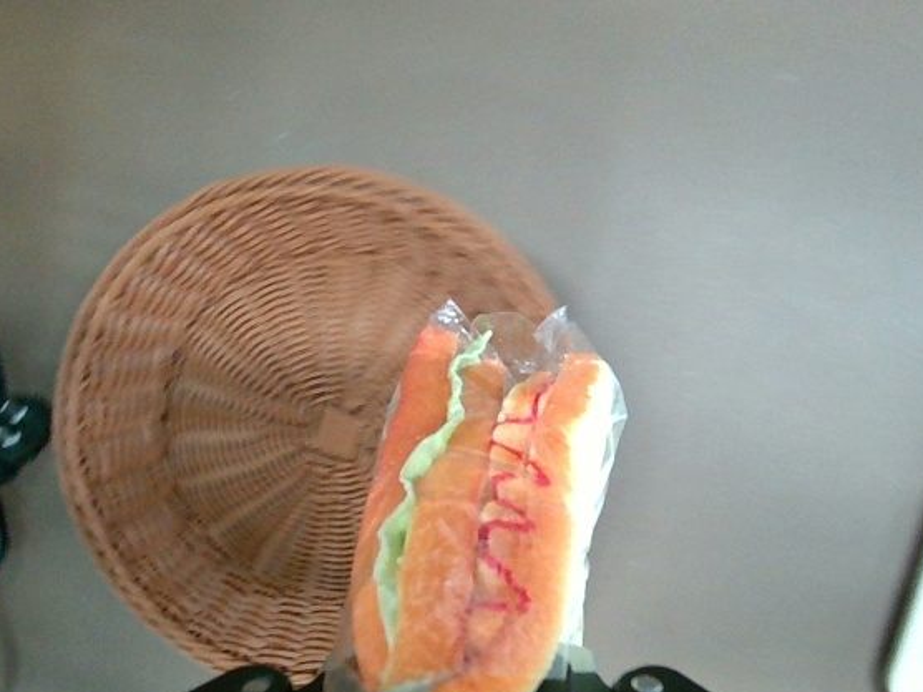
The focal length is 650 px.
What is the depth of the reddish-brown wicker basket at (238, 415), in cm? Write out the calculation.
True span ≈ 27.7 cm
Opposite edges: (127, 601), (398, 182)
Span in pixels = sqrt((398 - 127)^2 + (601 - 182)^2) = 499 px
Distance = focal length * true span / span in pixels = 650 * 27.7 / 499 = 36.1 cm
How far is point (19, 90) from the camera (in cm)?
37.4
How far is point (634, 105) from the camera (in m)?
0.379
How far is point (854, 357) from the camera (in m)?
0.400
